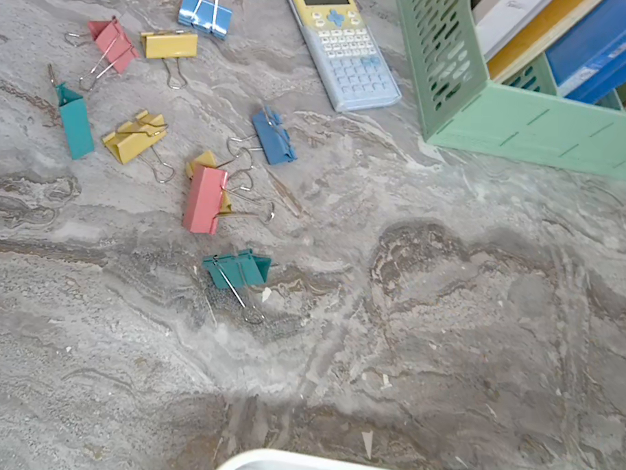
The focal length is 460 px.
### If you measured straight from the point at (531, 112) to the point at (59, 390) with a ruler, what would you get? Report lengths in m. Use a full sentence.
Measured point to point, the point at (531, 112) and the point at (59, 390) are 0.481 meters apart.

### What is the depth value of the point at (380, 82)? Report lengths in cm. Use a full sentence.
Looking through the camera, the point at (380, 82) is about 50.5 centimeters away.

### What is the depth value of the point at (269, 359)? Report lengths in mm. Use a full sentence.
The point at (269, 359) appears at a camera distance of 361 millimeters.

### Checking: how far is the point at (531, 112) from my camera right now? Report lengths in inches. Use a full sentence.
The depth of the point at (531, 112) is 19.7 inches.

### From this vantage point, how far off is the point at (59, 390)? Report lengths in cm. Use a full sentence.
The camera sees the point at (59, 390) at a depth of 28.7 centimeters.

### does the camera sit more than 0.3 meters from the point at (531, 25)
Yes

